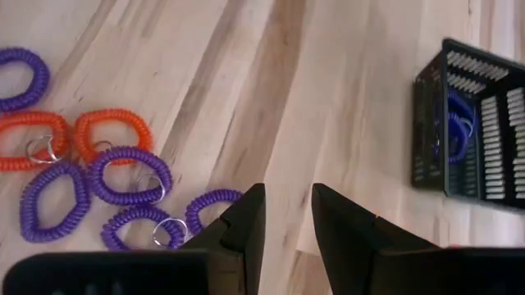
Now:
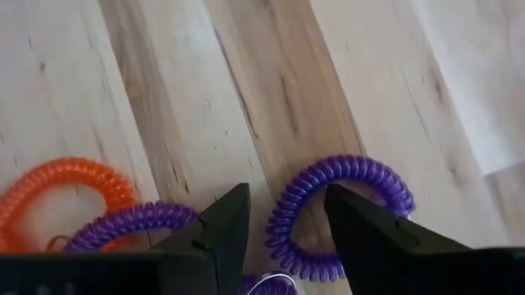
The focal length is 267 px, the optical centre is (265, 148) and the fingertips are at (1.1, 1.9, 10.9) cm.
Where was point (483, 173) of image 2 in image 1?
[297, 247]
